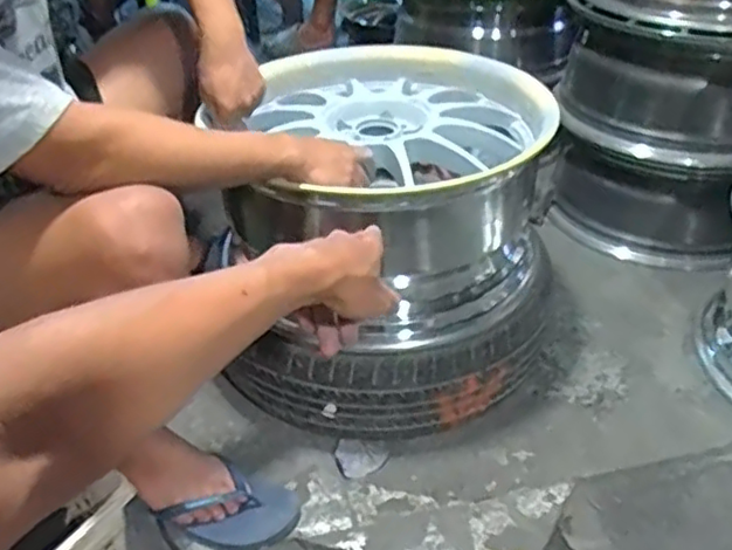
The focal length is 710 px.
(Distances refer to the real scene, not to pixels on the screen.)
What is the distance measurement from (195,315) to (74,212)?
13.91 inches

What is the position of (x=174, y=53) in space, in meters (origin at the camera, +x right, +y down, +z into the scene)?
(-0.307, -0.356, 1.147)

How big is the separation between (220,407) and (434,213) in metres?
0.469

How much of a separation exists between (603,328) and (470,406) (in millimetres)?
359

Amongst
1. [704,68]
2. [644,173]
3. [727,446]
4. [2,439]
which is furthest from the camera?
[644,173]

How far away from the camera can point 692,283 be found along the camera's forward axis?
134.1 centimetres

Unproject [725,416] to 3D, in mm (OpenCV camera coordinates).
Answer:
(533, 209, 1059)

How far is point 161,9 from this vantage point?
1143mm

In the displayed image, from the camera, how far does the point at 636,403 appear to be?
1.085 m

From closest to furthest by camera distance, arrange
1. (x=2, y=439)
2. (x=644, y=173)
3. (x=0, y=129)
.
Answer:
(x=2, y=439) → (x=0, y=129) → (x=644, y=173)

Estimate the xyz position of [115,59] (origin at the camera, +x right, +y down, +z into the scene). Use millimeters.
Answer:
(-382, -328, 1086)

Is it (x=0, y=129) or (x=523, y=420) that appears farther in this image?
(x=523, y=420)

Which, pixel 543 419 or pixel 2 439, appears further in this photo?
pixel 543 419

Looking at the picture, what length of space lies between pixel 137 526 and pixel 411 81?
78.2cm

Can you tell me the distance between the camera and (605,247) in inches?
60.62

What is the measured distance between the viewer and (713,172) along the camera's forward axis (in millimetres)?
1306

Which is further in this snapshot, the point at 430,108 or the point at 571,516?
the point at 430,108

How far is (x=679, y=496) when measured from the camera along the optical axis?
0.943 metres

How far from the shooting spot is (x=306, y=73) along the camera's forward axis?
118.2 cm

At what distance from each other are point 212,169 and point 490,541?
572 mm

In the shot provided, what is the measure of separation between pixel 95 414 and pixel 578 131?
129.0cm

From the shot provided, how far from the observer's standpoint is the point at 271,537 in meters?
0.911

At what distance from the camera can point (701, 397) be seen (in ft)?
3.587
